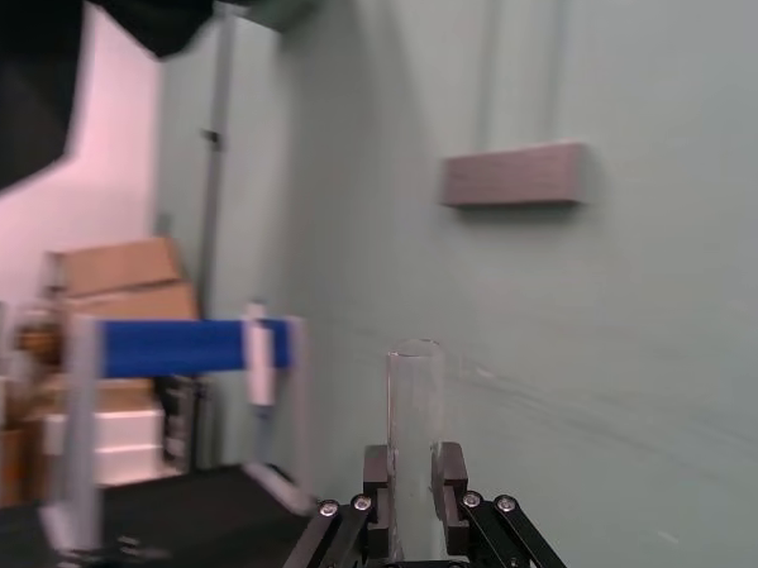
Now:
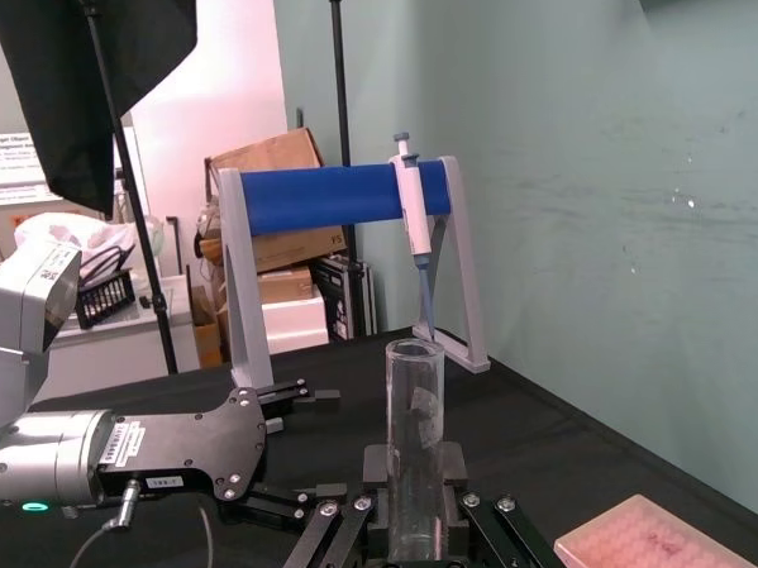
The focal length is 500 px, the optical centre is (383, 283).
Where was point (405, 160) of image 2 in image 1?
[260, 322]
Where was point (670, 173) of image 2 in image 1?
[472, 347]
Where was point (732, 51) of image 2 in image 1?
[512, 267]
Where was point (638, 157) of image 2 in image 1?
[450, 329]
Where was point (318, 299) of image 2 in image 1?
[154, 411]
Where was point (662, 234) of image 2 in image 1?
[465, 394]
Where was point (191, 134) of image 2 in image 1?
[37, 218]
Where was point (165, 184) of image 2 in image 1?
out of view
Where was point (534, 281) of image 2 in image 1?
[366, 419]
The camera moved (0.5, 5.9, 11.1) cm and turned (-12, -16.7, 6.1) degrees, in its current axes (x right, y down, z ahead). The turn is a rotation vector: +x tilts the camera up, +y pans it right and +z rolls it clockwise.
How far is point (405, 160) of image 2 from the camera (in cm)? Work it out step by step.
Match in image 1: (260, 322)
Lens distortion: small
Without the rotation = (260, 322) rotated by (12, 16.7, -6.1) degrees = (407, 222)
Shift in y = 222 - 160 = 62 px
Pixels from centre = 222 - 283 = -61 px
Depth = (focal length * move down - pixels from centre * move ahead) / shift = (500 * 5.9 - (-61) * 11.1) / 62 = (2950 - (-677.1)) / 62 = 3627.1 / 62 = 58.5 cm
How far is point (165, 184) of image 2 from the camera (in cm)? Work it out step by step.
Match in image 1: out of view, so can't triangulate
Estimated depth: about 245.5 cm
